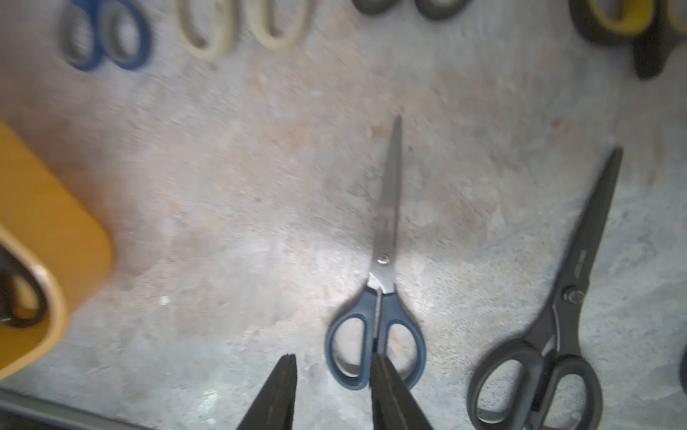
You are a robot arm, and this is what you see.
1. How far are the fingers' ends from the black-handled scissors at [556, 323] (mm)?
Roughly 137 millimeters.
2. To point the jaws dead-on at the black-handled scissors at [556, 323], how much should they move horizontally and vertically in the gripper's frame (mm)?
Move the gripper 129 millimeters right and 24 millimeters down.
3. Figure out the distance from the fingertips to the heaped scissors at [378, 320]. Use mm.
I'd put it at 71 millimeters.
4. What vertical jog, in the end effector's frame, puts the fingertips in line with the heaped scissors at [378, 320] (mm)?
For the arm to point straight at the heaped scissors at [378, 320], its up/down shift in gripper coordinates is 37 millimeters down.
